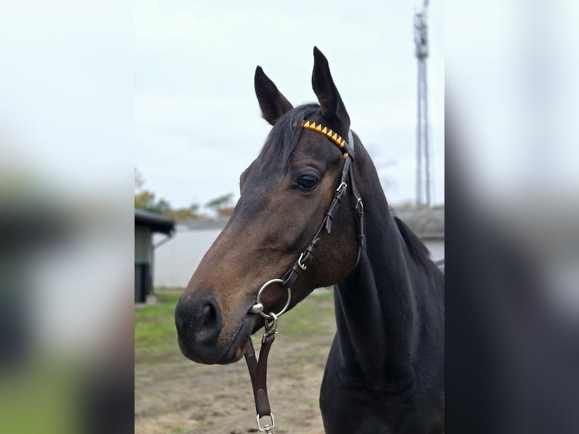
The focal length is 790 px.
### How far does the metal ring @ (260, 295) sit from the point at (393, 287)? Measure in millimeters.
373 mm

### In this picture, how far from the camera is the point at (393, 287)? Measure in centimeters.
174 cm

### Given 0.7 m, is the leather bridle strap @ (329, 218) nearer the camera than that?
No

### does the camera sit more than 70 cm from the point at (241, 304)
Yes

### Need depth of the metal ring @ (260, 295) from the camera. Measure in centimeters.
150 cm

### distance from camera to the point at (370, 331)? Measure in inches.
68 in

